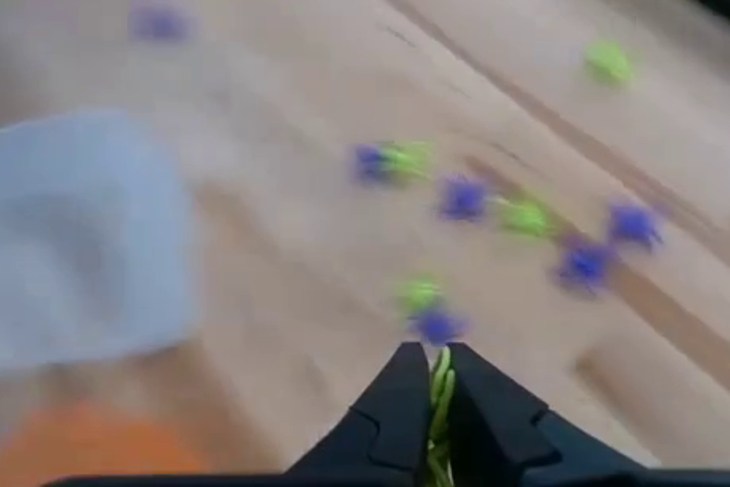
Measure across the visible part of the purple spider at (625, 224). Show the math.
Real span ~ 2.1 cm
Opposite edges: (609, 223), (655, 228)
Apparent span = sqrt((655 - 609)**2 + (228 - 223)**2) = 46 px
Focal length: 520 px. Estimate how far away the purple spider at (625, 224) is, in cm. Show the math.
Depth = focal length * real span / apparent span = 520 * 2.1 / 46 = 23.7 cm
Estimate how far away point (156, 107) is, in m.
0.331
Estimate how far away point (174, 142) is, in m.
0.323
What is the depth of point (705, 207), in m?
0.246
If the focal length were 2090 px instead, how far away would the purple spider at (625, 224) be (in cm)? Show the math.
Depth = focal length * real span / apparent span = 2090 * 2.1 / 46 = 95.4 cm
